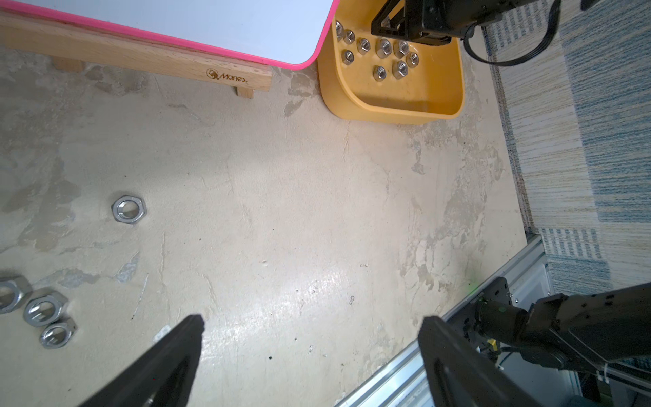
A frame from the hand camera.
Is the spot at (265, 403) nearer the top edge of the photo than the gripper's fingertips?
No.
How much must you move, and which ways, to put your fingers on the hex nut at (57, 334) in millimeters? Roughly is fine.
Left: 213 millimetres, down: 92 millimetres and forward: 57 millimetres.
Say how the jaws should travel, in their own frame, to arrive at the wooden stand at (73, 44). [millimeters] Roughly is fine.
Left: 176 millimetres, up: 107 millimetres and forward: 132 millimetres.
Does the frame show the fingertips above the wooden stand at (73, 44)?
No.
